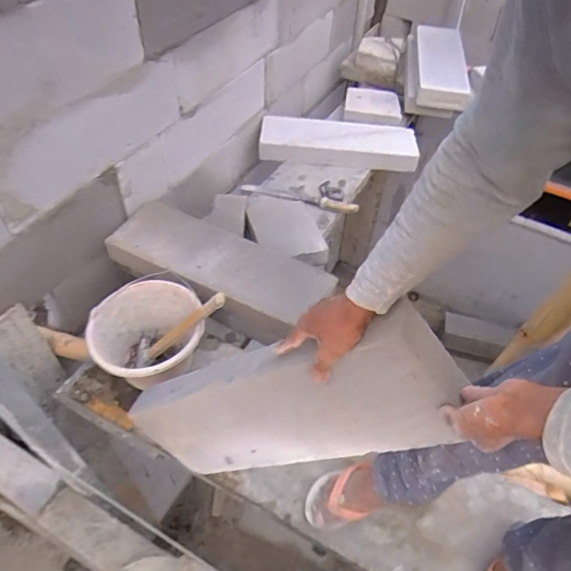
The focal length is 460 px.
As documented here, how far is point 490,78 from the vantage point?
0.356 metres

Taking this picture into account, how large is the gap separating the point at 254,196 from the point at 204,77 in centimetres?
42.3

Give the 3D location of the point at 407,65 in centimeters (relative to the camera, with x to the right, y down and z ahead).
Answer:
(60.3, -109.0, 227.3)

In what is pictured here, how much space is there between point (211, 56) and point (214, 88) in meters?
0.112

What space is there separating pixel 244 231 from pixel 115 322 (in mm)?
526

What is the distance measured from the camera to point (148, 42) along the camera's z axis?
1.183 meters

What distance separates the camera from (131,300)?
3.628 ft

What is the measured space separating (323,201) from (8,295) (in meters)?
1.031

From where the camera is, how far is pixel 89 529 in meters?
0.860

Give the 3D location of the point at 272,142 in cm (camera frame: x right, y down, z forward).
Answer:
(-5.0, -56.1, 181.0)

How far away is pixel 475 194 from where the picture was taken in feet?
1.474

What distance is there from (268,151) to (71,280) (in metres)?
0.909

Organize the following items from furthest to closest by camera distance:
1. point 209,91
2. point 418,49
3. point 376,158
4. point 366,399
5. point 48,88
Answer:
point 418,49 → point 376,158 → point 209,91 → point 48,88 → point 366,399

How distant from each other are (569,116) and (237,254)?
3.452 feet

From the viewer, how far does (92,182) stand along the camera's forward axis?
4.021 ft

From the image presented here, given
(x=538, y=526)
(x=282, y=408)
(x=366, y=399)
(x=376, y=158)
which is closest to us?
(x=366, y=399)

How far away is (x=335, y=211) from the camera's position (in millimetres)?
1671

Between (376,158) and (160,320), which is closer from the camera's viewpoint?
(160,320)

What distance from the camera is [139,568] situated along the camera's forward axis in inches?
31.87

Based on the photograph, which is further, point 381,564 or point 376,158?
point 376,158

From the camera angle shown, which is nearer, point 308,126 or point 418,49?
point 308,126

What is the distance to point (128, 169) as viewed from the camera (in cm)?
132.2

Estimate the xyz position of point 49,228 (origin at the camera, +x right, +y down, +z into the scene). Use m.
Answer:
(-0.584, -0.140, 1.161)
